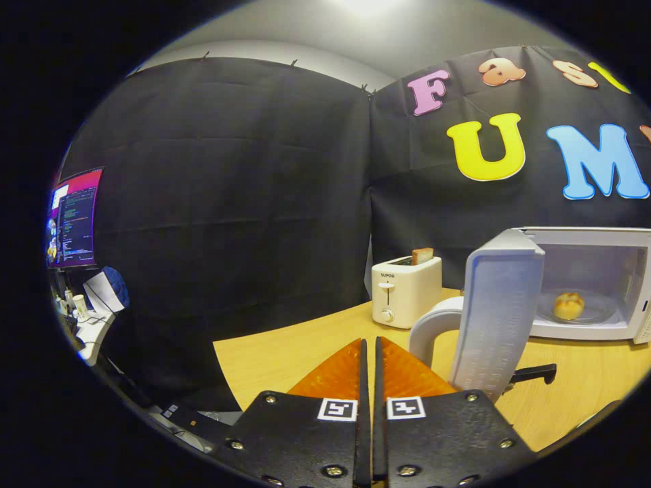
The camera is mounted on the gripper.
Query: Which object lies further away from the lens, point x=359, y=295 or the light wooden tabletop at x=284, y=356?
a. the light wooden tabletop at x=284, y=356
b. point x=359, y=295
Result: b
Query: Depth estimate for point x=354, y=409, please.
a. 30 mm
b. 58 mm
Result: b
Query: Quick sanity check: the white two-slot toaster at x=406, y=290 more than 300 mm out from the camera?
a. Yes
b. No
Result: a
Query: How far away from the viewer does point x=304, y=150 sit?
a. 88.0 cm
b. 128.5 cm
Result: a
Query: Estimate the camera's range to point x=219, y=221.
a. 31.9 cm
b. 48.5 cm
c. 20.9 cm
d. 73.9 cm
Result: d
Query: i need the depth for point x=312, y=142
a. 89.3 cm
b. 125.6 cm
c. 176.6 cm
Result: a
